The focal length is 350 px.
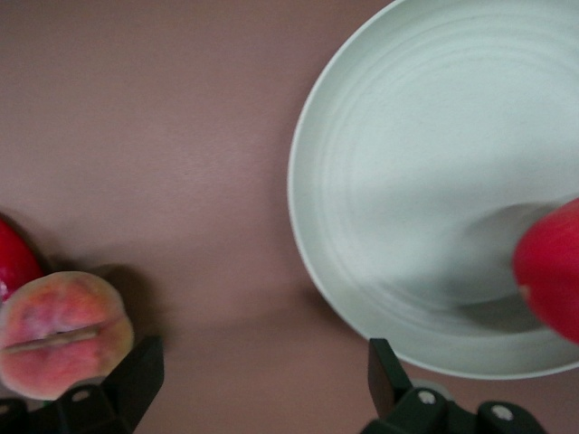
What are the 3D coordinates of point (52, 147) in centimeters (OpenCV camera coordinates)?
(-17.9, -5.3, 26.0)

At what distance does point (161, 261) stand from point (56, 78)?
0.154m

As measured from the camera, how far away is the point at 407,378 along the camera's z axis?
116 mm

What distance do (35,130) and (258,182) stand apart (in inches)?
6.94

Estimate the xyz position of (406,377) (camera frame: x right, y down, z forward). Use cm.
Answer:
(3.8, 5.3, 11.7)

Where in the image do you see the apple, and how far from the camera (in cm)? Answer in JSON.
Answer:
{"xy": [555, 266], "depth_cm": 17.0}

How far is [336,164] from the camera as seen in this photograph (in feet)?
0.720

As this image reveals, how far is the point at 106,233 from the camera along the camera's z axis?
0.263 meters

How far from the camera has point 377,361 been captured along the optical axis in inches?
5.08

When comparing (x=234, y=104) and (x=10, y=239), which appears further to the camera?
(x=10, y=239)

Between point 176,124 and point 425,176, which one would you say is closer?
point 425,176

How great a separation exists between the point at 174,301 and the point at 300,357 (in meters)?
0.102

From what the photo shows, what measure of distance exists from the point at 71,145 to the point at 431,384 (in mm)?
309

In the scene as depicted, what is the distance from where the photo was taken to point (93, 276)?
0.238 metres

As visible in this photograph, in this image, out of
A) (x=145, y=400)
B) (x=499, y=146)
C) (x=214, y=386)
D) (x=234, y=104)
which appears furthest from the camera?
(x=214, y=386)

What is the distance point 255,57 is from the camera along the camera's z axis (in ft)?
0.749

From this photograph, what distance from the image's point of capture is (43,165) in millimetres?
264

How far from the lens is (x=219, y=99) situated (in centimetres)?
23.6
